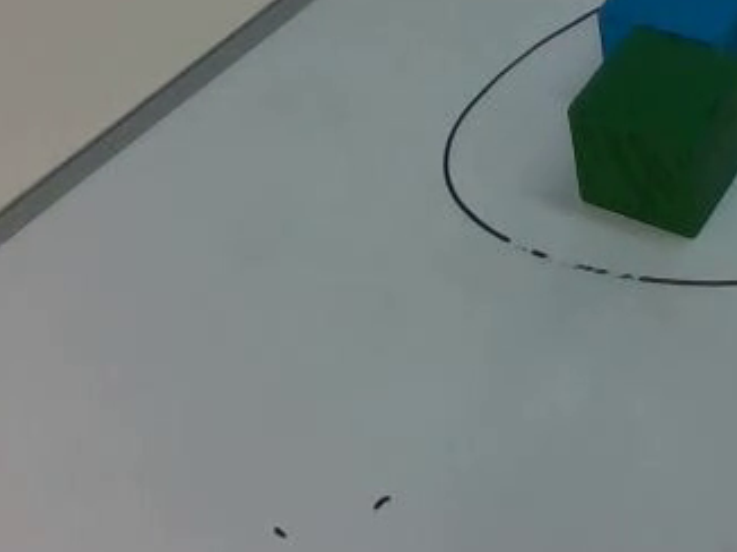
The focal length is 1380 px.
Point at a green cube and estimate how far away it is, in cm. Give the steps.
Location: (661, 121)
Edges: (629, 215), (690, 42)
Size in the image = √((690 - 629)² + (215 - 42)²) = 183 px
Physical size ≈ 6.6 cm
Depth = focal length · physical size / size in the image = 1380 · 6.6 / 183 = 49.8 cm
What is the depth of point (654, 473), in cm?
44.7
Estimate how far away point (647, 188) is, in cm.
49.6
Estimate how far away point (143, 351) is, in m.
0.512
